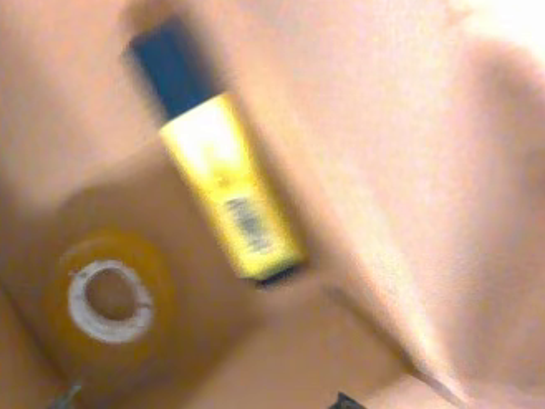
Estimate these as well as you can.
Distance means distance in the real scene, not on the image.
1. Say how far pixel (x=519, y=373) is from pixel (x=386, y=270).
about 17.6 centimetres
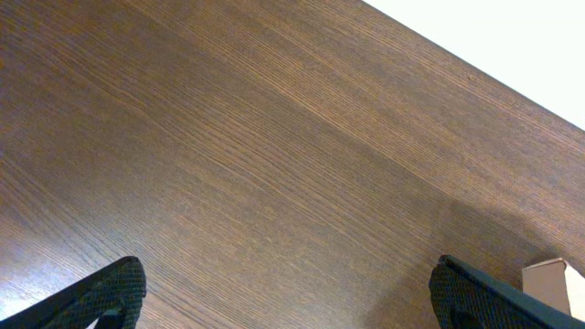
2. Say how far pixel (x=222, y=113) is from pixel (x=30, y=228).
about 25.2 centimetres
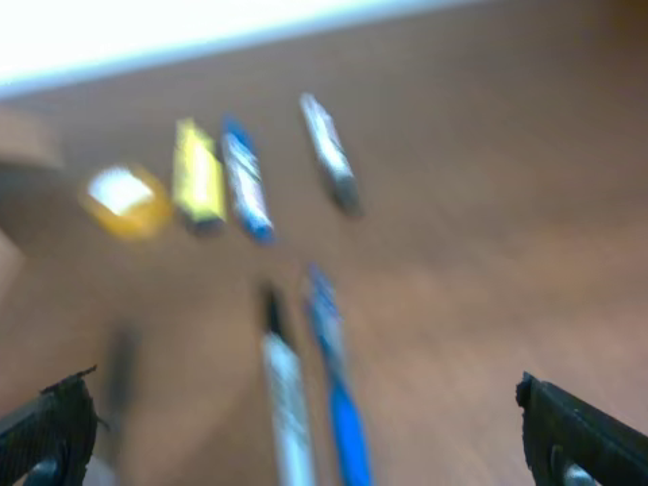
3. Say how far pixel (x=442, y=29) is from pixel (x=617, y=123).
about 23.2 centimetres
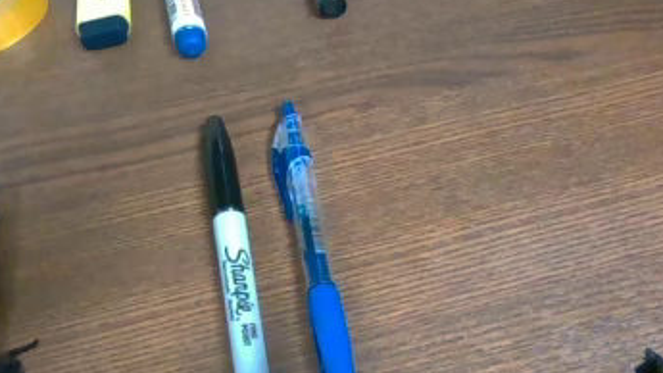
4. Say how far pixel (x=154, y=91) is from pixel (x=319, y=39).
about 8.2 centimetres
